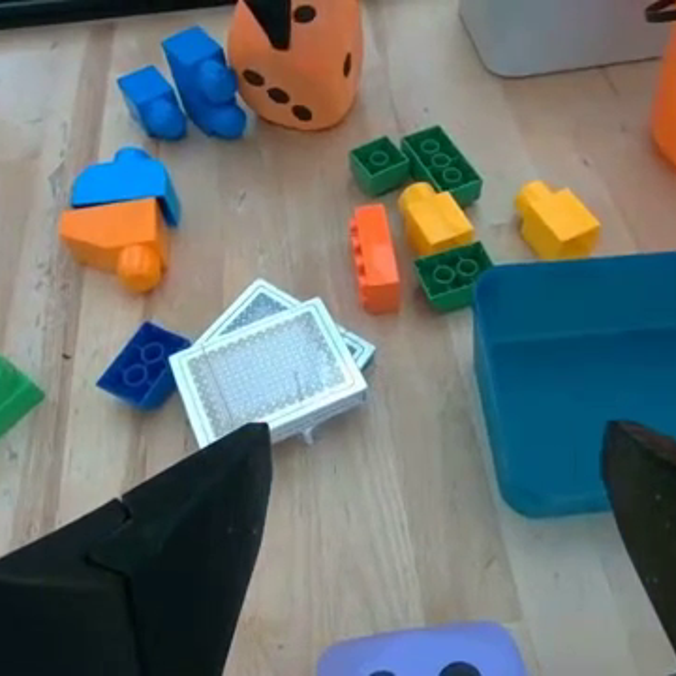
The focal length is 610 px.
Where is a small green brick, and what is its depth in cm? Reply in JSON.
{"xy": [380, 162], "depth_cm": 43.3}
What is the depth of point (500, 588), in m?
0.301
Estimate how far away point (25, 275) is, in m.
0.409
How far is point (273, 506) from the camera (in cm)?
32.5
